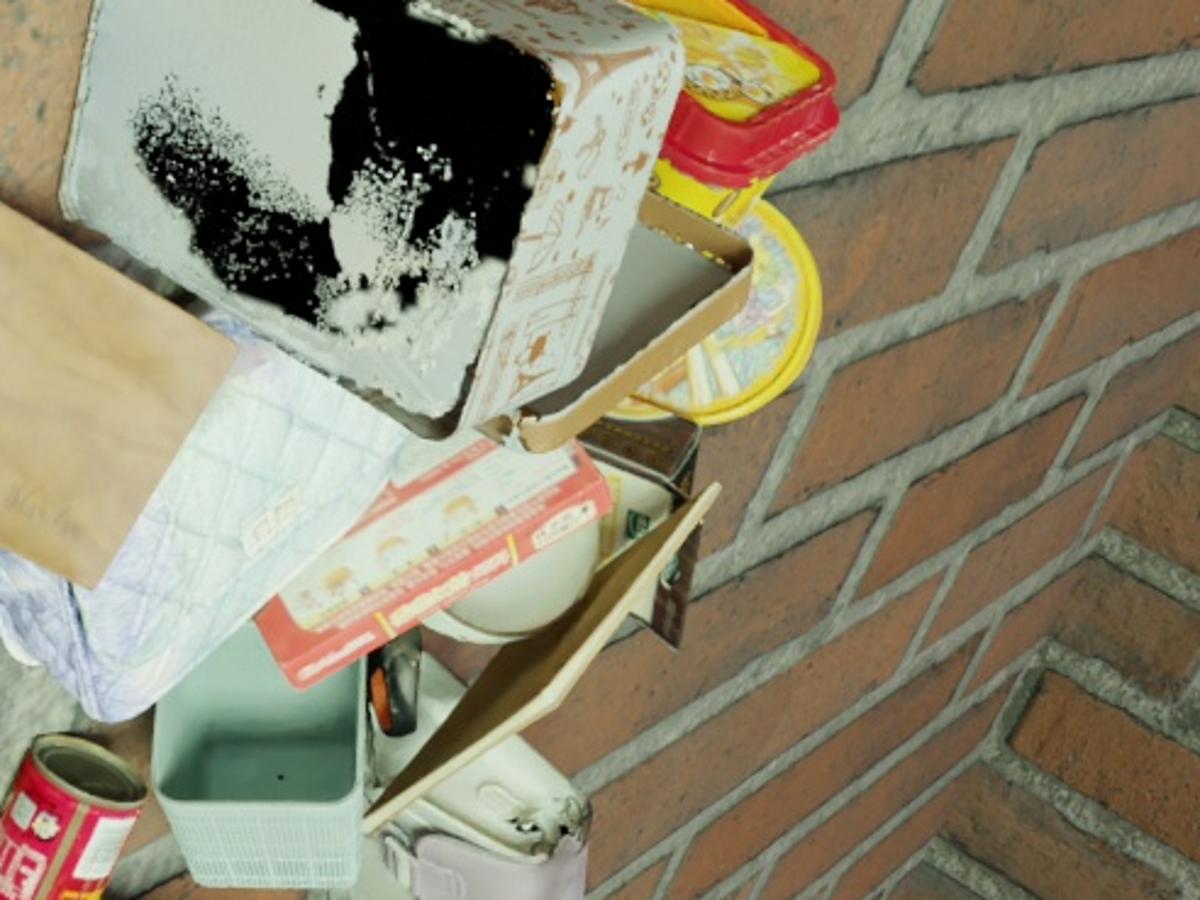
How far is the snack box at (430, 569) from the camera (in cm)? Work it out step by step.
Edges: (260, 630), (584, 454)
Physical span ≈ 15.3 cm
Span in pixels = √((584 − 260)² + (630 − 454)²) = 369 px
Focal length ≈ 2240 px
Distance = focal length × physical span / span in pixels = 2240 × 15.3 / 369 = 92.9 cm
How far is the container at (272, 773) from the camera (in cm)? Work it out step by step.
Edges: (252, 623), (252, 889)
Physical span ≈ 11.9 cm
Span in pixels = 889 − 623 = 266 px
Distance = focal length × physical span / span in pixels = 2240 × 11.9 / 266 = 100.2 cm
